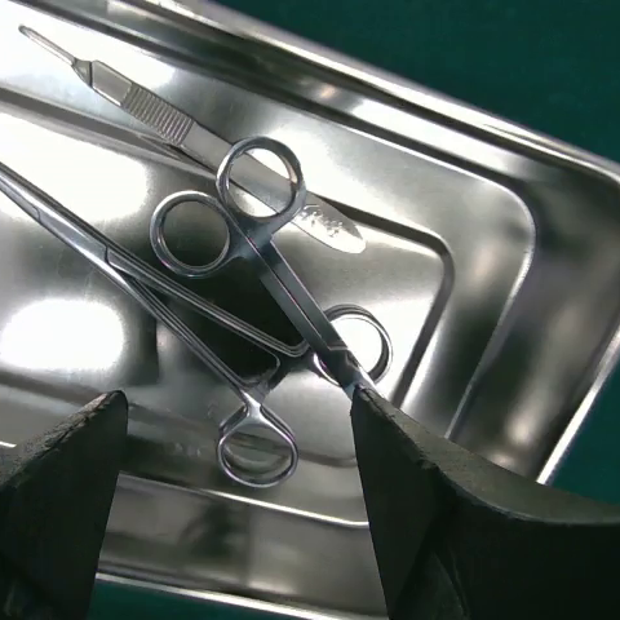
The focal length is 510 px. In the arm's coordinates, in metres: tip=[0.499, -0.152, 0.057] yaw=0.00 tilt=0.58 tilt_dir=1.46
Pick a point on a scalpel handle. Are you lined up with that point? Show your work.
Scalpel handle: pixel (168, 119)
Where the gripper would land: (236, 351)
Gap right in the image ≈ -0.022 m
Gap up in the image ≈ 0.081 m
Image right, in the arm's axes = (cos(yaw), sin(yaw)) = (cos(0.00), sin(0.00)) = (1.000, 0.000)
Image up, in the arm's axes = (-sin(yaw), cos(yaw)) = (0.000, 1.000)
Move = gap right * image right + gap up * image up = -0.022 * (1.000, 0.000) + 0.081 * (0.000, 1.000) = (-0.022, 0.081) m
Target = tip + move = (0.499, -0.152) + (-0.022, 0.081) = (0.477, -0.071) m
Length of the move = sqrt((-0.022)^2 + 0.081^2) = 0.084 m
Lined up (within 0.02 m)? 0.084 >= 0.02, so no
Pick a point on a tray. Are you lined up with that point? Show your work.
Tray: pixel (588, 258)
Where the gripper would land: (236, 351)
Gap right in the image ≈ 0.112 m
Gap up in the image ≈ 0.039 m
Image right, in the arm's axes = (cos(yaw), sin(yaw)) = (cos(0.00), sin(0.00)) = (1.000, 0.000)
Image up, in the arm's axes = (-sin(yaw), cos(yaw)) = (0.000, 1.000)
Move = gap right * image right + gap up * image up = 0.112 * (1.000, 0.000) + 0.039 * (0.000, 1.000) = (0.112, 0.039) m
Target = tip + move = (0.499, -0.152) + (0.112, 0.039) = (0.611, -0.113) m
Length of the move = sqrt(0.112^2 + 0.039^2) = 0.119 m
Lined up (within 0.02 m)? 0.119 >= 0.02, so no
